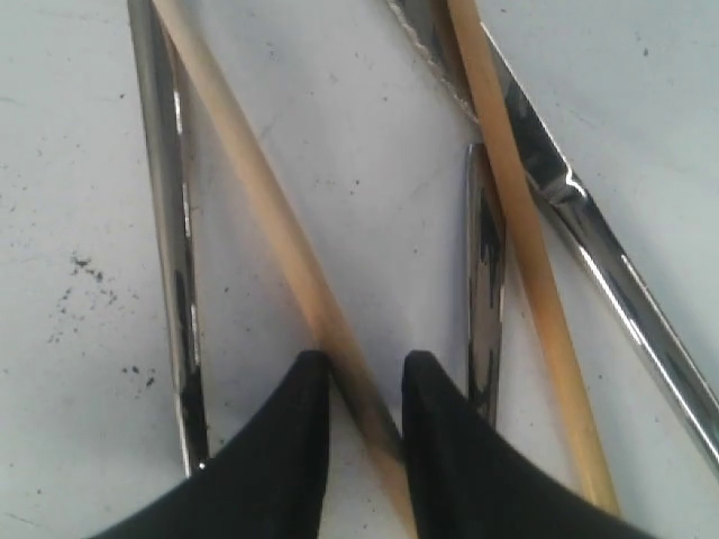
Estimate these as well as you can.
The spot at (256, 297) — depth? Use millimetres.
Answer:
About 122 millimetres.
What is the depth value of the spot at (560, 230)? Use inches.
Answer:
About 5.4 inches.
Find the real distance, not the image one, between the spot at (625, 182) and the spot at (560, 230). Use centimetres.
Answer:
About 2.1 centimetres.
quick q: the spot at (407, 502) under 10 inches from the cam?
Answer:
Yes.
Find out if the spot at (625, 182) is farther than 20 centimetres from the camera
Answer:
No.
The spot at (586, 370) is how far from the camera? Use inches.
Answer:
About 5.4 inches.
